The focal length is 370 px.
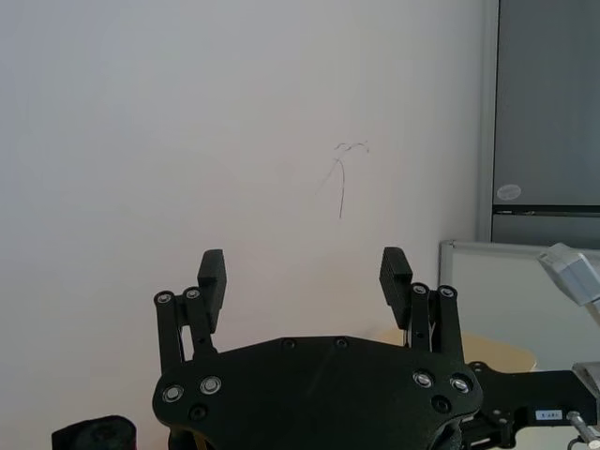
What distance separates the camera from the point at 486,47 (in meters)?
1.170

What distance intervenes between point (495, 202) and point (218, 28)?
3.510 feet

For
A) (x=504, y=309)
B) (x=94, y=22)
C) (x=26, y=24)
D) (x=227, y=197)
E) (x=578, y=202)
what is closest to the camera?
(x=26, y=24)

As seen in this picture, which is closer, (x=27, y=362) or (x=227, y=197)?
(x=27, y=362)

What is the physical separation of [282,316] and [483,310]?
60.1 centimetres

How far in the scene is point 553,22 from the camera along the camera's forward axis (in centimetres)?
110.4

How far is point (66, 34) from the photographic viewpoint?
1.209 feet

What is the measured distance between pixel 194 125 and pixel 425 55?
0.674 metres

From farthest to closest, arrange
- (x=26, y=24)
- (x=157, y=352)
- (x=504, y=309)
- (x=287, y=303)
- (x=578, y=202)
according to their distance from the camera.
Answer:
1. (x=578, y=202)
2. (x=504, y=309)
3. (x=287, y=303)
4. (x=157, y=352)
5. (x=26, y=24)

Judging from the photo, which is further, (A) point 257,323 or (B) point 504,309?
(B) point 504,309

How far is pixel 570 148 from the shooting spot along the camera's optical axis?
109.6 cm

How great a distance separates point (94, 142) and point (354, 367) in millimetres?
398

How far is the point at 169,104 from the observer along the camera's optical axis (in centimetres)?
45.1

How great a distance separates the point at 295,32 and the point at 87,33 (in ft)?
1.057

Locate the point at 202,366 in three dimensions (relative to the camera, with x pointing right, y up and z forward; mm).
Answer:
(-28, -40, 107)

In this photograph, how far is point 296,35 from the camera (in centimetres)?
59.6

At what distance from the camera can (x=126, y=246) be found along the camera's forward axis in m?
0.426

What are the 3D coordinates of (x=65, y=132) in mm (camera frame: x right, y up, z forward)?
(-241, 99, 375)

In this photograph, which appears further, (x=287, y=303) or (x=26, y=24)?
(x=287, y=303)

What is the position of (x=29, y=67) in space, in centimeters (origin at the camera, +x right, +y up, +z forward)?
(-25.9, 15.4, 35.0)

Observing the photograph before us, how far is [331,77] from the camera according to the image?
66.2cm

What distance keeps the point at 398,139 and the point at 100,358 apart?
701mm

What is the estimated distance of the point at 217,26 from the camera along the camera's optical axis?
19.31 inches
